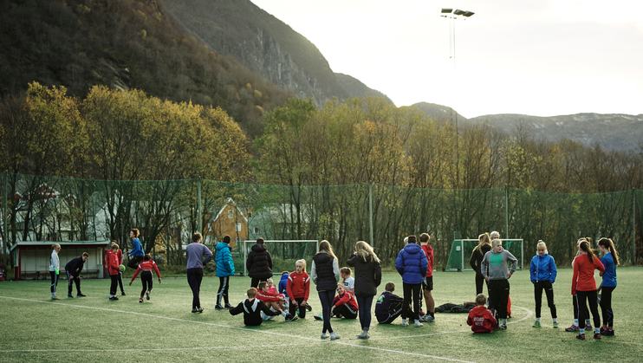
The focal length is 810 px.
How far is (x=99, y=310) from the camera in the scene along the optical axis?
807 inches

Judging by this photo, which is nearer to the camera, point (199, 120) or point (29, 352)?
point (29, 352)

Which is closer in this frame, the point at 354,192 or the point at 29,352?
the point at 29,352

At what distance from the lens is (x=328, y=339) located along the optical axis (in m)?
15.0

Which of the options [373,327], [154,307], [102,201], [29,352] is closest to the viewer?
[29,352]

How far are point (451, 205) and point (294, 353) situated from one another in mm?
39139

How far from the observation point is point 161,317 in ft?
62.0

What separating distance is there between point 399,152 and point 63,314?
124 ft

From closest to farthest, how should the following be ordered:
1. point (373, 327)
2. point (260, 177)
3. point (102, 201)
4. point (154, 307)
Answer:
point (373, 327) < point (154, 307) < point (102, 201) < point (260, 177)

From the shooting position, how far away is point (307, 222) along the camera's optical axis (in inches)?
1860

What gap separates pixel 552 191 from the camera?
196ft

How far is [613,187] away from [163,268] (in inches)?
1692

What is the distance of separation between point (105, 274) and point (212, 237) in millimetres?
6186

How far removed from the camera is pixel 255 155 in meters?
72.9

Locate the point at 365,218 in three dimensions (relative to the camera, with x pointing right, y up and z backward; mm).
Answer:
(2581, -2198, -47938)

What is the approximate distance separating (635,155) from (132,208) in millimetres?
50956

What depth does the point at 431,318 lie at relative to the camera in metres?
17.8

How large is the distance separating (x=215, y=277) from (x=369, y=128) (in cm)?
2016

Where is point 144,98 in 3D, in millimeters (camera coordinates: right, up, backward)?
(-11732, 5508, -53812)

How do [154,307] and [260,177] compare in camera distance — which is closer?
[154,307]

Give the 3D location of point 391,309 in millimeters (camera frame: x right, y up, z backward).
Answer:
(1498, -2754, -17453)

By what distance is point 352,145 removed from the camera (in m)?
54.7

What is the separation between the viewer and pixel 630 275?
3897 cm
